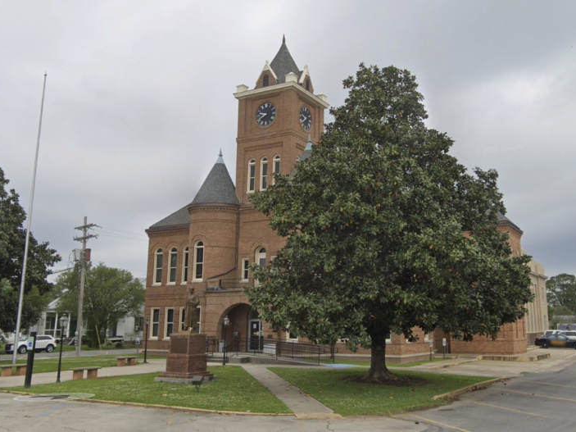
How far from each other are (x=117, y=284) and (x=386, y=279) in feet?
160

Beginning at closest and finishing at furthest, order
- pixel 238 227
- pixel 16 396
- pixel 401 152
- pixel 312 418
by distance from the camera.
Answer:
1. pixel 312 418
2. pixel 16 396
3. pixel 401 152
4. pixel 238 227

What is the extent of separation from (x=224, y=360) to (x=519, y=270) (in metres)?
15.1

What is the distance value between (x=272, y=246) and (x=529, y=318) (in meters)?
26.6

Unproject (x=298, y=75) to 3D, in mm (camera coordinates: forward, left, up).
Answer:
(40414, -802, 10808)

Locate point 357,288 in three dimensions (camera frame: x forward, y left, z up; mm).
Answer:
(16374, -2142, -2251)

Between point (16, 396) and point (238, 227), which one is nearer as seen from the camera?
point (16, 396)

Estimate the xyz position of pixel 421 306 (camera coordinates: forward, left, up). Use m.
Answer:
(15.93, -3.98, -2.71)

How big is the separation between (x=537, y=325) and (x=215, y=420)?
4737 cm

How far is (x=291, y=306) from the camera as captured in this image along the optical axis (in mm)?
15982

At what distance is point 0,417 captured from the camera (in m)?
11.6

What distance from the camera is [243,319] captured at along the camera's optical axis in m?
34.8

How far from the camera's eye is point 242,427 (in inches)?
442

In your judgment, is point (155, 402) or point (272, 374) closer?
point (155, 402)

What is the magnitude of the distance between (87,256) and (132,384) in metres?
25.2

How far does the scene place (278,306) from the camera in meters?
16.6

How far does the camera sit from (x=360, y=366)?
27368 mm

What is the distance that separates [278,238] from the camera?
34.4m

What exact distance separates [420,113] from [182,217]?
25335mm

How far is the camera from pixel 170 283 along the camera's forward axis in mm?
39449

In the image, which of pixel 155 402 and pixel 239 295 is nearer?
pixel 155 402

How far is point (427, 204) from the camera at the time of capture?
17.0 meters

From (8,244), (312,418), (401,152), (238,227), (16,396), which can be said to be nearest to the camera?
(312,418)
